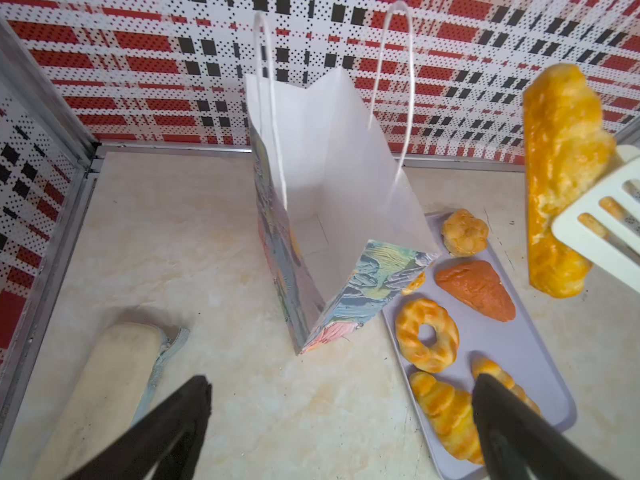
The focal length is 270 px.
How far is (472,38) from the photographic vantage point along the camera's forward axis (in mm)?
432

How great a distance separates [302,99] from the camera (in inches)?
10.48

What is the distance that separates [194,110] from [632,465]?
3.001 ft

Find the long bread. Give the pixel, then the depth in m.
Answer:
(558, 178), 0.138 m

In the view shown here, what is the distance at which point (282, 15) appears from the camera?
0.390 meters

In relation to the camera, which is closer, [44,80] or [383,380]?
[383,380]

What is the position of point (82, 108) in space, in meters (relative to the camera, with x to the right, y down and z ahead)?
(-0.396, -0.206, 0.486)

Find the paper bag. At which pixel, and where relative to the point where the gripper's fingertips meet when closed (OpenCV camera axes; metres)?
(326,166), offset (0.003, -0.143, 0.274)

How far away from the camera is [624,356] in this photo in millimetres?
462

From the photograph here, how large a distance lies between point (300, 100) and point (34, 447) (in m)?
0.464

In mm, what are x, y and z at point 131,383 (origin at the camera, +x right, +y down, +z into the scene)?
(-216, 155, 333)

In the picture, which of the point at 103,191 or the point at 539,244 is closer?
the point at 539,244

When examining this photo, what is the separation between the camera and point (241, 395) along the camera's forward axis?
0.376 meters

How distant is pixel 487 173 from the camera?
625 mm

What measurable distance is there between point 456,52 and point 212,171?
0.483 meters

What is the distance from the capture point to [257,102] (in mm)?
242

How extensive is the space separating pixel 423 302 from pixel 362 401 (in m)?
0.170

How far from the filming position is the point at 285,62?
0.452 m

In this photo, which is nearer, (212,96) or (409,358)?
(409,358)
